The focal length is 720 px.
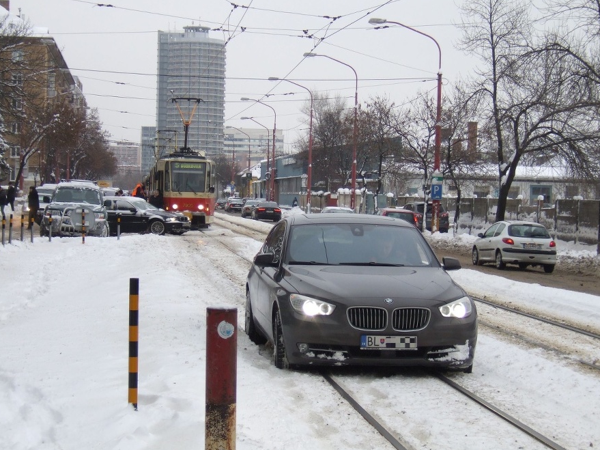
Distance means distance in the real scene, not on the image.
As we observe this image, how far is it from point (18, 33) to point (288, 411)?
21701 mm

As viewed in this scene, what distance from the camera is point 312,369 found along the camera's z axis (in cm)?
673

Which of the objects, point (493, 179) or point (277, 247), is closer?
point (277, 247)

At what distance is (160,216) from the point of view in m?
28.5

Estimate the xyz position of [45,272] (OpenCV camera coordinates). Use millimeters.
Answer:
(-5486, 1029, 15427)

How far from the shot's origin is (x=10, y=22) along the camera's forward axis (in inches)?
967

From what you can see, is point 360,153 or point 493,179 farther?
point 360,153

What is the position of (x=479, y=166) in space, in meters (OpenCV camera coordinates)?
(10.61, -3.43, 42.21)

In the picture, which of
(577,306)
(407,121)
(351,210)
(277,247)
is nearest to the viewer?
(277,247)

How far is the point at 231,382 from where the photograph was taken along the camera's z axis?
158 inches

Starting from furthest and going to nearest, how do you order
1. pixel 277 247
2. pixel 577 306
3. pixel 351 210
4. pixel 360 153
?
pixel 360 153
pixel 351 210
pixel 577 306
pixel 277 247

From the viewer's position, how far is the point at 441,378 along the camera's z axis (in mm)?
6538

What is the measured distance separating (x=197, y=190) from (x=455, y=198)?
17516 millimetres

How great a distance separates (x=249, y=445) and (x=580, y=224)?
86.8 feet

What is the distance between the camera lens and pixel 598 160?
26.0m

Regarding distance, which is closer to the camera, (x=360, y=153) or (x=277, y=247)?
(x=277, y=247)

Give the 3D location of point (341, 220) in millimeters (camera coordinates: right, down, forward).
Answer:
(466, -46, 7998)

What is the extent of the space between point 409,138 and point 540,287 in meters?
28.2

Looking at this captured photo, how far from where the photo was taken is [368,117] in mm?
49501

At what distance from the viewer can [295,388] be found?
19.8 ft

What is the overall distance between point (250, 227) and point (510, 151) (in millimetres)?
14102

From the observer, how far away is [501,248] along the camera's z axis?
69.0 ft

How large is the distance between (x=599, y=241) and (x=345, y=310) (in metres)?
19.3
